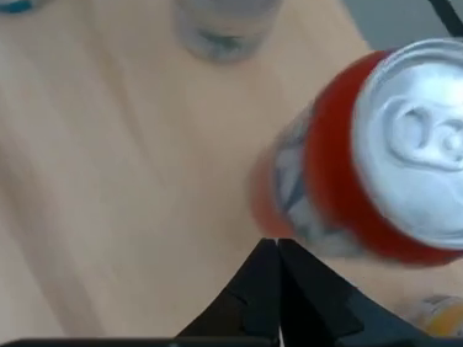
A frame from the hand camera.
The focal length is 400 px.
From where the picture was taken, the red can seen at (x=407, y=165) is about 9.7 cm away.
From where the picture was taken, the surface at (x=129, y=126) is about 21.0 cm away.
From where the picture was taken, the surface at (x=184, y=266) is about 20.2 cm away.
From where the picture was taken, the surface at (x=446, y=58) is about 10.3 cm away.
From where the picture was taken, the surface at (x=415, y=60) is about 10.2 cm away.
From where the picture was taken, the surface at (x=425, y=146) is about 9.8 cm away.
